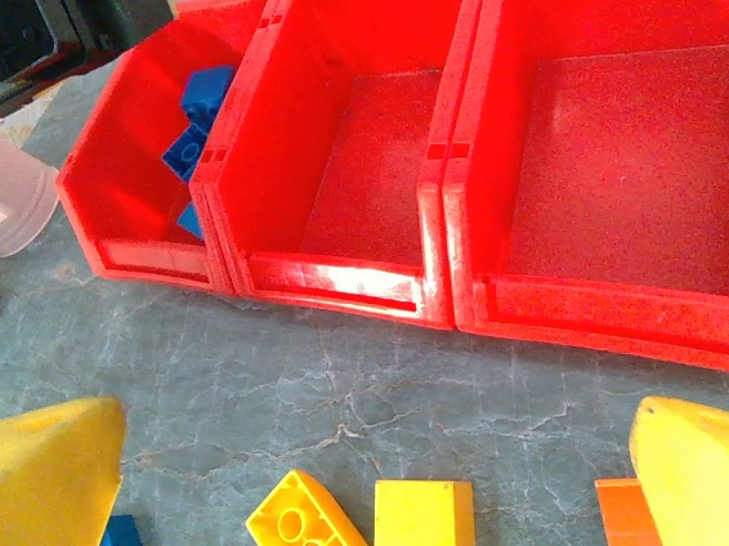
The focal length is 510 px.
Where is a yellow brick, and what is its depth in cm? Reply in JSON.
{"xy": [416, 513], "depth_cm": 18.8}
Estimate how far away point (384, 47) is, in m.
0.31
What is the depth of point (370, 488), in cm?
22.9
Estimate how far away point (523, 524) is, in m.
0.20
